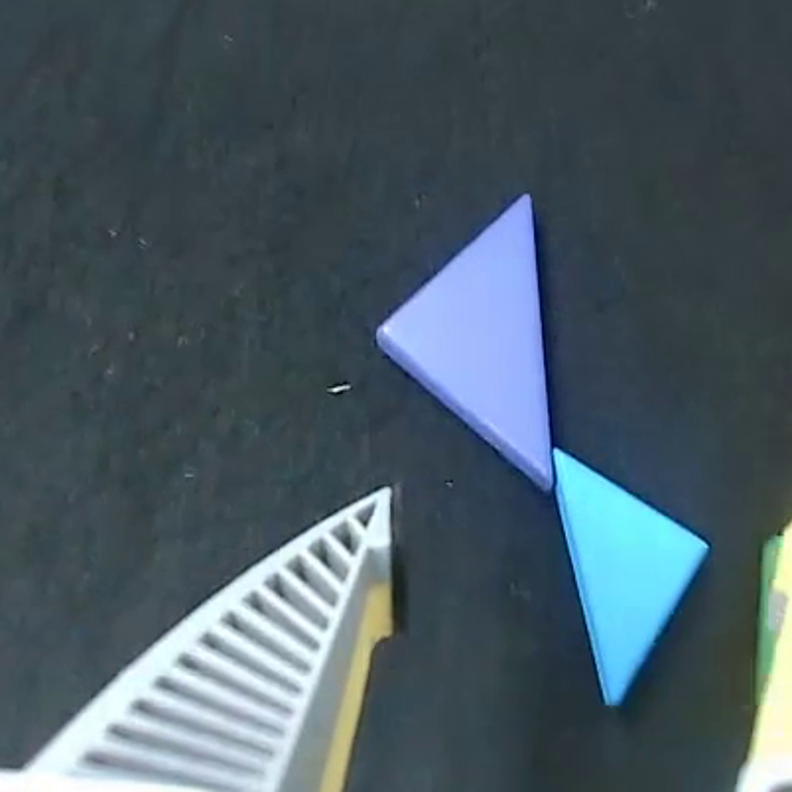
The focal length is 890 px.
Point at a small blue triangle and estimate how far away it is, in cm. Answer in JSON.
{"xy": [627, 566], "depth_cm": 17.1}
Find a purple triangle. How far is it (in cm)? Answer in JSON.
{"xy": [481, 335], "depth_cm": 19.0}
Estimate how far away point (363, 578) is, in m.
0.11
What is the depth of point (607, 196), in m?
0.21
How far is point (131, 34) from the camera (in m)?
0.23
